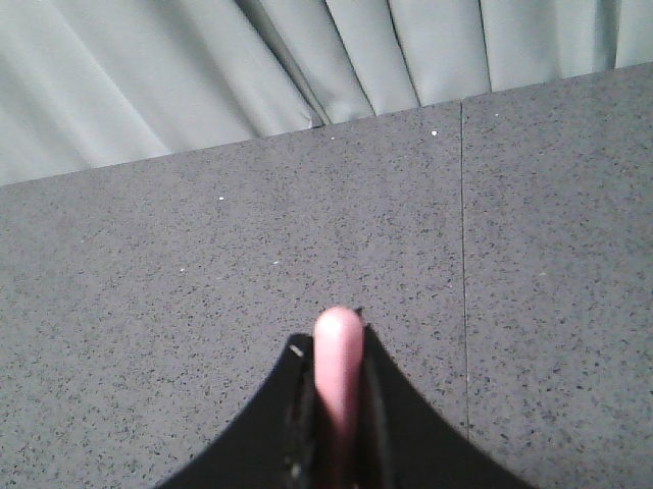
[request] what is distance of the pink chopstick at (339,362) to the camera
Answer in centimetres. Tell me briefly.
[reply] The distance from the camera to the pink chopstick at (339,362) is 9.2 centimetres.
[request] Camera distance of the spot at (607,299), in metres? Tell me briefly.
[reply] Relative to the camera, the spot at (607,299) sits at a depth of 0.308 metres.
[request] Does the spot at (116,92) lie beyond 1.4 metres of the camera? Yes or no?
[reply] No.
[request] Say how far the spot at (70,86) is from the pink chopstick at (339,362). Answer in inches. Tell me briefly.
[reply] As the crow flies, the spot at (70,86) to the pink chopstick at (339,362) is 24.1 inches.
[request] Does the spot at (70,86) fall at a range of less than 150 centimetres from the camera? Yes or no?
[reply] Yes.
